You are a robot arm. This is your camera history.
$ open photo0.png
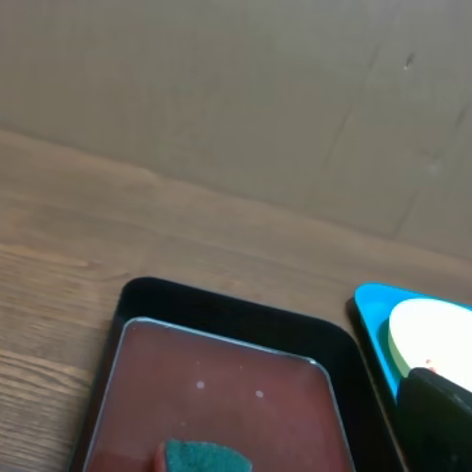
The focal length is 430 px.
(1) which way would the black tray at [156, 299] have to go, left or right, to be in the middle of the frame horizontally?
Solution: Right.
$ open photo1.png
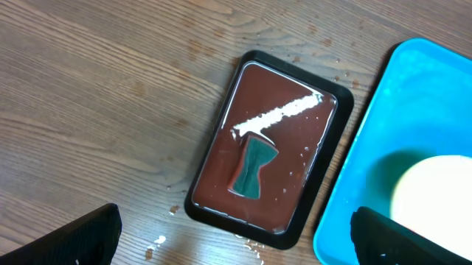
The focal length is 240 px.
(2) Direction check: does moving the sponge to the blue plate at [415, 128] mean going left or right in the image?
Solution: Right.
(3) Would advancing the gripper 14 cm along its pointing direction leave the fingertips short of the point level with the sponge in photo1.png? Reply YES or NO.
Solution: YES.
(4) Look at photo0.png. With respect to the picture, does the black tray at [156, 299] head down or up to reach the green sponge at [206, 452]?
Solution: Down.
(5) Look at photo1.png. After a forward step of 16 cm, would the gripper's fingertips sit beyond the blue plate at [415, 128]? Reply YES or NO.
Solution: NO.
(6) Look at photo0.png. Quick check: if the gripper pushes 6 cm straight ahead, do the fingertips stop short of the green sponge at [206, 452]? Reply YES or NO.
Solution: YES.
